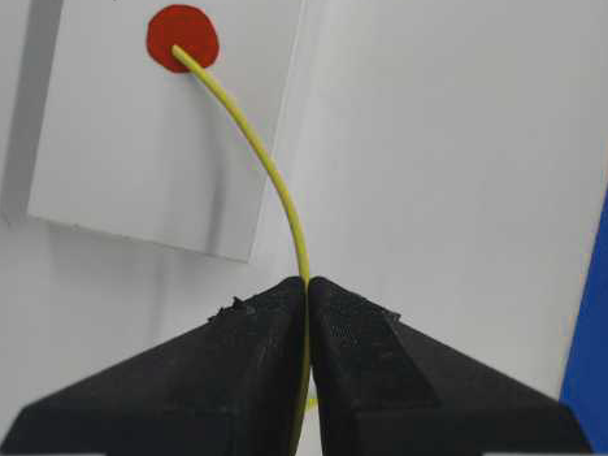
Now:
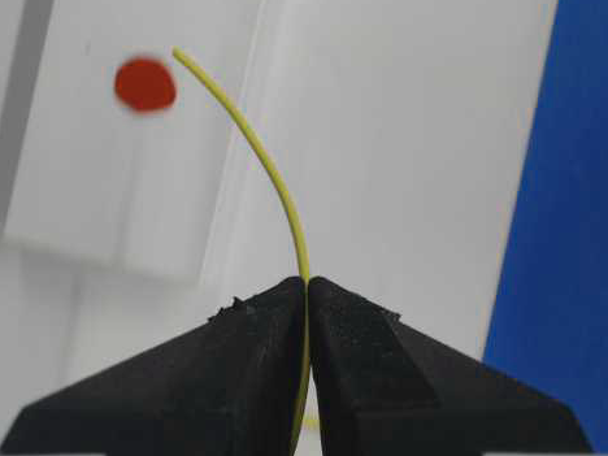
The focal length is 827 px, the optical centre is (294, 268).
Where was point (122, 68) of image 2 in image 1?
[157, 18]
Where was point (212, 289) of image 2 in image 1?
[264, 268]
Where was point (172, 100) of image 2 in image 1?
[214, 58]
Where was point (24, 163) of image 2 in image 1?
[48, 131]
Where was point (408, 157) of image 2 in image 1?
[485, 113]
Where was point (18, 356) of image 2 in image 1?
[50, 346]
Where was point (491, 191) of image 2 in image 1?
[580, 151]
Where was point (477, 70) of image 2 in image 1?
[565, 10]
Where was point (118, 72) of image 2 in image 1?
[152, 22]
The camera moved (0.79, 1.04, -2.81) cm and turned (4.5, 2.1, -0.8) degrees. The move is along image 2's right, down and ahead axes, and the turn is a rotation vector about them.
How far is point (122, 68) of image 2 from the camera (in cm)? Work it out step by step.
Same point in image 1: (157, 18)
Lens distortion: small
Without the rotation = (157, 18) rotated by (-4.5, -2.1, 0.8) degrees = (132, 84)
Parallax in y = 84 - 68 = 16 px
Pixels from centre = 84 - 268 = -184 px
Depth = (focal length * move down - pixels from centre * move ahead) / parallax = (827 * 1.04 - (-184) * (-2.81)) / 16 = (860.08 - 517.04) / 16 = 343.04 / 16 = 21.4 cm
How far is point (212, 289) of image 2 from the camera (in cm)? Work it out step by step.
Same point in image 1: (264, 268)
Lens distortion: small
Without the rotation = (264, 268) rotated by (-4.5, -2.1, 0.8) degrees = (233, 333)
Parallax in y = 333 - 289 = 44 px
Pixels from centre = 333 - 268 = 65 px
Depth = (focal length * move down - pixels from centre * move ahead) / parallax = (827 * 1.04 - 65 * (-2.81)) / 44 = (860.08 - (-182.65)) / 44 = 1042.73 / 44 = 23.7 cm
